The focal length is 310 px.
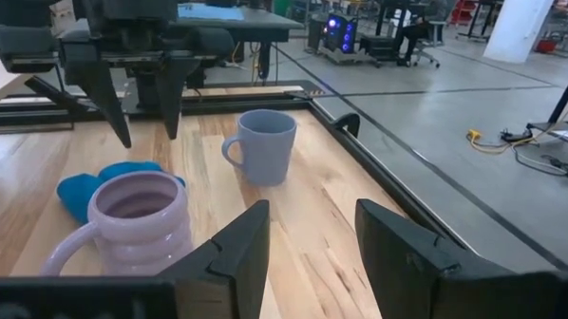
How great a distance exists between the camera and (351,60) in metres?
4.731

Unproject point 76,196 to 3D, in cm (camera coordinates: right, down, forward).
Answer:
(-26.3, 4.6, 38.6)

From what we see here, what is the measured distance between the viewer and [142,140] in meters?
0.584

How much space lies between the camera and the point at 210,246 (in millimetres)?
71

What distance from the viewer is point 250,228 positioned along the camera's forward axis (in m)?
0.081

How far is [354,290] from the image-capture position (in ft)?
1.113

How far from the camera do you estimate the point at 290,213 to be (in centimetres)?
43.9

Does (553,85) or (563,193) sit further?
(553,85)

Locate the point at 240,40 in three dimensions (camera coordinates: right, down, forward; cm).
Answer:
(-15.0, -41.4, 106.2)

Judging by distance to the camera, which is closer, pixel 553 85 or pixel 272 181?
pixel 272 181

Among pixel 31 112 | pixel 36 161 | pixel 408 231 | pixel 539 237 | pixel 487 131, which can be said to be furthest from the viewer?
pixel 487 131

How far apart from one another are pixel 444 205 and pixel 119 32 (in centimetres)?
209.2

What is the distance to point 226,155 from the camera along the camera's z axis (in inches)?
17.68

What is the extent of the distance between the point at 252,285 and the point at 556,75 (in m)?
6.804

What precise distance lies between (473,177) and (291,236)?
7.660 ft

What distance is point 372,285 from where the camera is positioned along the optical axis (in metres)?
0.091

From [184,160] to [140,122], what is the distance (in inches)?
7.57
